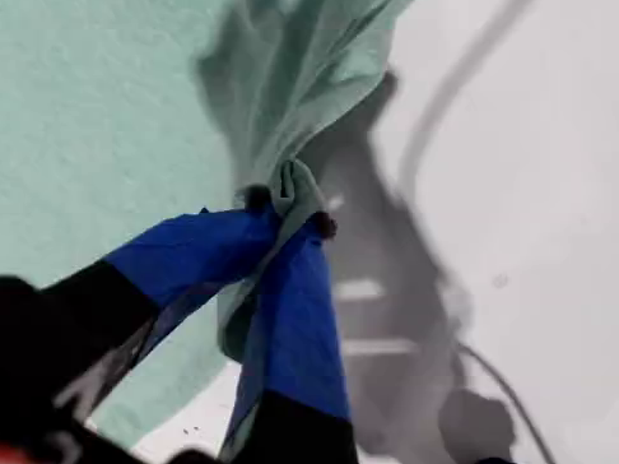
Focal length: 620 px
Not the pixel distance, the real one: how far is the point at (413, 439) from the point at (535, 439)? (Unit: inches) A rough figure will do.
2
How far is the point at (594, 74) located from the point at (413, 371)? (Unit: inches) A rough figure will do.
5
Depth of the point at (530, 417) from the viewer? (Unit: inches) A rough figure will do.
10
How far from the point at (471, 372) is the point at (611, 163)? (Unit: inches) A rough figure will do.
4
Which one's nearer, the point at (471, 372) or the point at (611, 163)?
point at (611, 163)
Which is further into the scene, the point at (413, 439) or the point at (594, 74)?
point at (413, 439)
